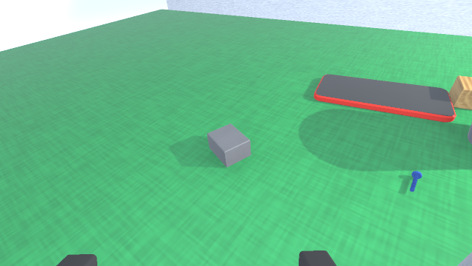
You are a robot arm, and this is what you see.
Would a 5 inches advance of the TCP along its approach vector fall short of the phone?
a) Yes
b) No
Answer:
a)
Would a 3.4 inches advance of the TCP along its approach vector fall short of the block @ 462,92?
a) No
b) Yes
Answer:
b)
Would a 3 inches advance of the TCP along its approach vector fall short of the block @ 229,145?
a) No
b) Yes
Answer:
b)
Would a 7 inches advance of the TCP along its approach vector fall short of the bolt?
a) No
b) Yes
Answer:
a)
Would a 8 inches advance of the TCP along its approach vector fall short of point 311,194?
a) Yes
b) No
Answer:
b)
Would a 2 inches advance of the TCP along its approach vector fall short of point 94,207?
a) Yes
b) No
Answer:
a)
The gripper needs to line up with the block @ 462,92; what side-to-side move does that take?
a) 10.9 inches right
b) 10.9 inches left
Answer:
a)
